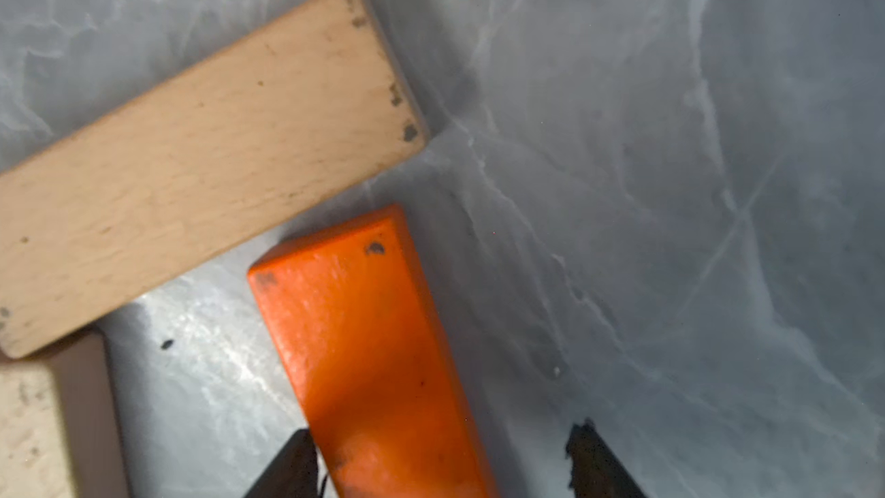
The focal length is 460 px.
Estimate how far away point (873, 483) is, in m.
0.11
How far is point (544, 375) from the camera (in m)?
0.10
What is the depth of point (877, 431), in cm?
10.6
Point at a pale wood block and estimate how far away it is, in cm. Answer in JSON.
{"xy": [18, 434], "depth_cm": 9.2}
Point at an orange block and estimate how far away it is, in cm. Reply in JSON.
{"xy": [340, 286], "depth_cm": 8.5}
